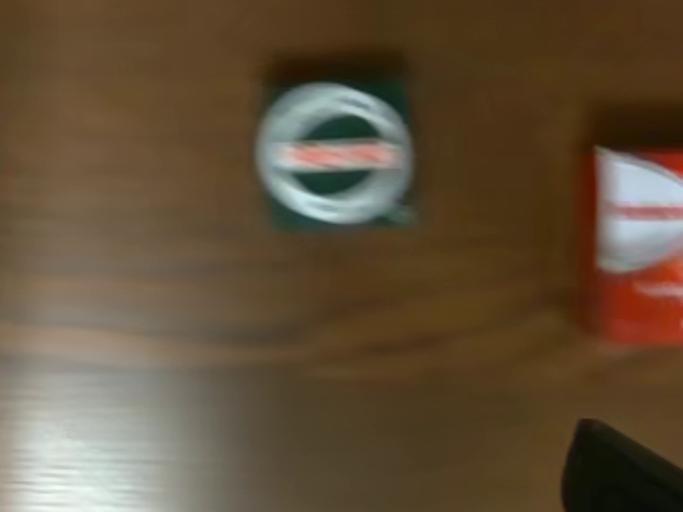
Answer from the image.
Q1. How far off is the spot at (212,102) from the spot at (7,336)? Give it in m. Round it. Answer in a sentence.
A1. That's roughly 0.14 meters.

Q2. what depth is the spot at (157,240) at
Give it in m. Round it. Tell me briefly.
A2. About 0.29 meters.

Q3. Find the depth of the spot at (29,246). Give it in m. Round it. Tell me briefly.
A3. Looks like 0.28 meters.

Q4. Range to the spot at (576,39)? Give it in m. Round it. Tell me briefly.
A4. 0.31 meters.

